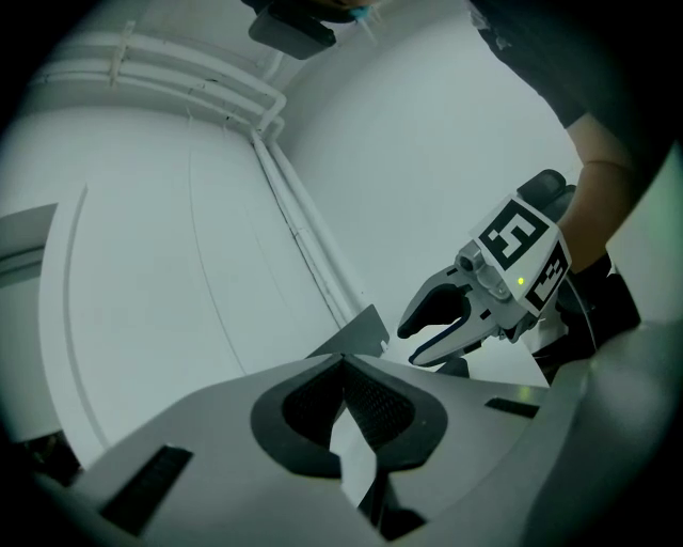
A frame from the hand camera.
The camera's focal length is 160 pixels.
Which sits closer to the camera, the point at (303, 198) or the desk mat near (354, 333), in this frame?
A. the desk mat near (354, 333)
B. the point at (303, 198)
-> A
For the point at (366, 220) and the point at (356, 318), whose distance to the camera is larger?
A. the point at (366, 220)
B. the point at (356, 318)
-> A
Along the viewing direction, how far away is the point at (212, 159)?
A. 333 mm
B. 660 mm
-> B
Okay, the point at (356, 231) versus the point at (417, 363): which one's closer to the camera?
A. the point at (356, 231)
B. the point at (417, 363)
-> B
